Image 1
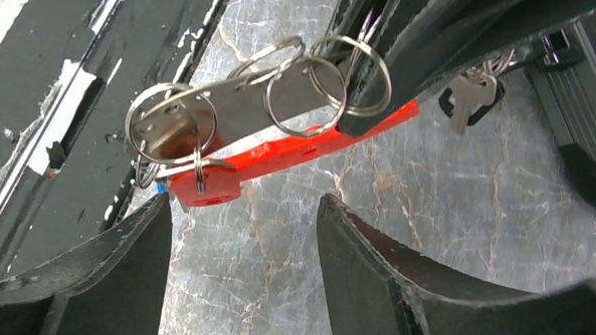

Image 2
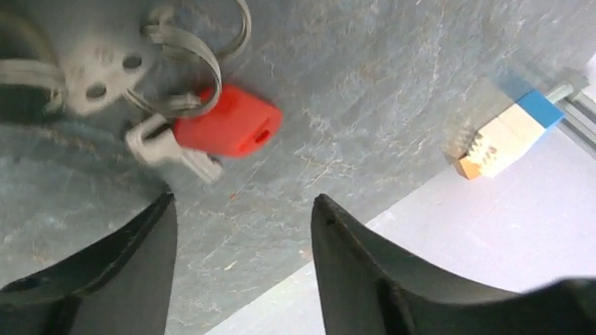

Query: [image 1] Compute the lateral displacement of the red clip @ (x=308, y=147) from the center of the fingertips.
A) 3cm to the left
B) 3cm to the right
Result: B
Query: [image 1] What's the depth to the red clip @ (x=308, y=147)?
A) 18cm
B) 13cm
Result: A
